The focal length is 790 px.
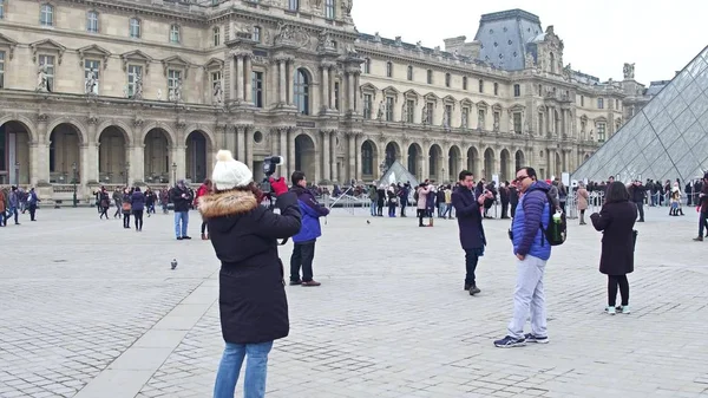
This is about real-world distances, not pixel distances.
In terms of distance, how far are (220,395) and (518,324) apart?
3950 millimetres

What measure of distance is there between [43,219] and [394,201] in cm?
1596

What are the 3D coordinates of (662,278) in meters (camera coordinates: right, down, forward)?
(5.35, 1.37, 13.74)

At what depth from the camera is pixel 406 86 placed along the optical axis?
76.9m

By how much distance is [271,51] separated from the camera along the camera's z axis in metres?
57.0

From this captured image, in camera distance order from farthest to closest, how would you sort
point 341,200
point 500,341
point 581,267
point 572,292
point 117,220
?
point 341,200 → point 117,220 → point 581,267 → point 572,292 → point 500,341

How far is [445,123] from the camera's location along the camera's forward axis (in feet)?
252

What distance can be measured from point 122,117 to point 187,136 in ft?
17.4

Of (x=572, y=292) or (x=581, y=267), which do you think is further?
(x=581, y=267)

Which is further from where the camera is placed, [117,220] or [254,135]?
[254,135]

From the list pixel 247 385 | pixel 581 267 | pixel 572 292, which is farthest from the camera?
pixel 581 267

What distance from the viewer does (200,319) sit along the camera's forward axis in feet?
33.0

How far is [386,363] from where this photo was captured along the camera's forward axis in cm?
763

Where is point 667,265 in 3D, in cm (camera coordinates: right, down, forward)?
(617, 130, 1562)

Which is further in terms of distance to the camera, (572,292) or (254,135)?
(254,135)

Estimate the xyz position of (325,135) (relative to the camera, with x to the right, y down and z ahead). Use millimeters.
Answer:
(-2192, -4832, 60125)

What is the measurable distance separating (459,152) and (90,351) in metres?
72.2

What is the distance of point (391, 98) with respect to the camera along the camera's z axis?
75125mm

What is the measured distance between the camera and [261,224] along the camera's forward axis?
5297 millimetres

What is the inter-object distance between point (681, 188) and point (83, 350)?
142 feet

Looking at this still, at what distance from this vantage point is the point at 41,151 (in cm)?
4550

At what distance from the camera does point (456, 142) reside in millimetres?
78062

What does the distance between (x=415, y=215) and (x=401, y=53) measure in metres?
38.7
